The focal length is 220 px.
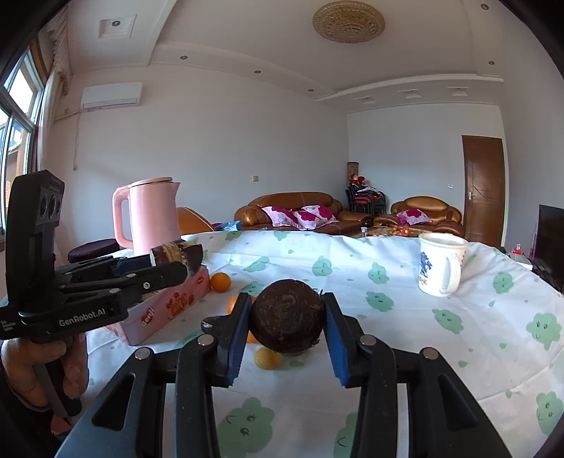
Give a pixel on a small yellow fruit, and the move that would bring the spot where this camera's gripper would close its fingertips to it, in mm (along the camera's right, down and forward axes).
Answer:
[268, 359], offset (-17, 76, 59)

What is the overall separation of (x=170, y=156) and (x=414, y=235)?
294.1cm

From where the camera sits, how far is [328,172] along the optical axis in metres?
4.129

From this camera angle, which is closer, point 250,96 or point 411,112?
point 250,96

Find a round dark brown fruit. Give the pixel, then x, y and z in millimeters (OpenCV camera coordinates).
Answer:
(287, 315), at (1, 35, 100)

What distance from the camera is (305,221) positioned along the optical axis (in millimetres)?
2855

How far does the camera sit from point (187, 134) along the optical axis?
232.6 cm

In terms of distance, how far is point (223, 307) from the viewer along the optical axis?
0.320 m

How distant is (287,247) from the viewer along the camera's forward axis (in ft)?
1.700

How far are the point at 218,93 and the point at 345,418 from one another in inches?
133.89

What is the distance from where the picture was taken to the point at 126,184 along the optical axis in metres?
1.936

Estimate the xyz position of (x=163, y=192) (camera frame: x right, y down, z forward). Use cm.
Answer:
(-29.3, -12.2, 45.6)

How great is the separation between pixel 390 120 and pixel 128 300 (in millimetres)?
4958

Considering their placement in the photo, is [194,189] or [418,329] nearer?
[418,329]

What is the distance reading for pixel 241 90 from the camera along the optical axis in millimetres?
2671

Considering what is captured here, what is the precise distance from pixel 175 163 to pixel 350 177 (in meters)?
3.478

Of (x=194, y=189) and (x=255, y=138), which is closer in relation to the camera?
(x=194, y=189)

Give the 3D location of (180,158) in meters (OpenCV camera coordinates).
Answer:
(-1.302, -1.047, 2.330)

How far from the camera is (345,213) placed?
3653 millimetres
